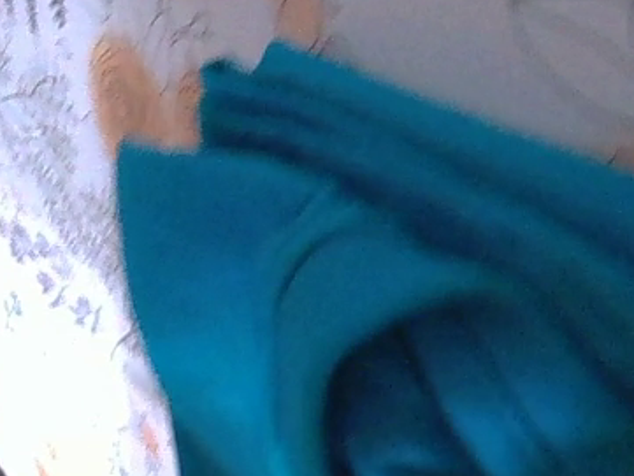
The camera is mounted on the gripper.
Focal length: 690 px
How far away from the viewer does point <527, 311> sit?
8.5 centimetres
farther from camera: point <185, 174> or point <601, 248>?
point <185, 174>
Point <304, 167> — depth?
10.9 centimetres
in the picture how much farther away point <241, 14> is than point <459, 165>
4.3 centimetres
How far off is point <457, 118> from whoever took this picture?
10.2 centimetres
Q: distance between point <459, 165> and point <304, 167>?
2.4 centimetres
